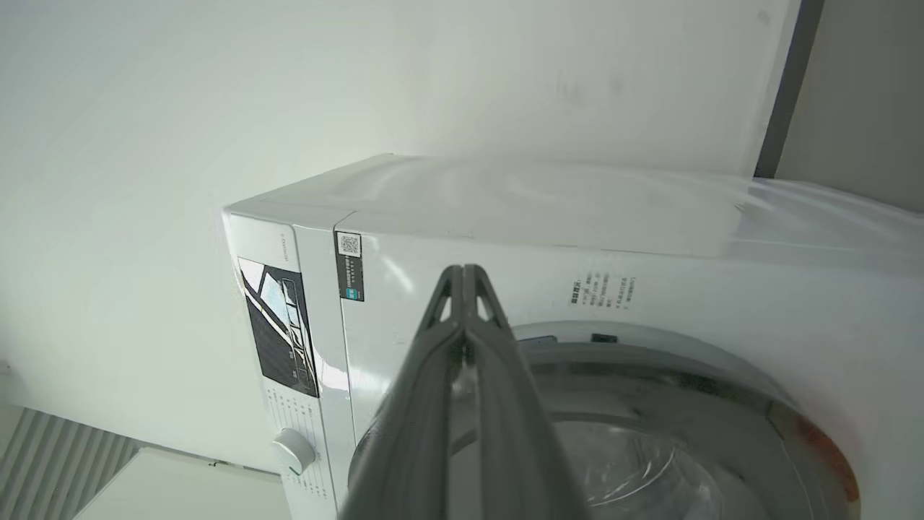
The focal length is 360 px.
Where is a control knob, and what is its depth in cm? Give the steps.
Position in the image: (292, 451)
Edges: (276, 436), (308, 464)
Size in the image = √((308 - 276)² + (464 - 436)²) = 43 px
Physical size ≈ 5.2 cm
Depth = focal length × physical size / size in the image = 360 × 5.2 / 43 = 43.5 cm
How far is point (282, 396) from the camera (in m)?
0.42
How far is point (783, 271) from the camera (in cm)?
26.3
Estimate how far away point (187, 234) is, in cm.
112.6
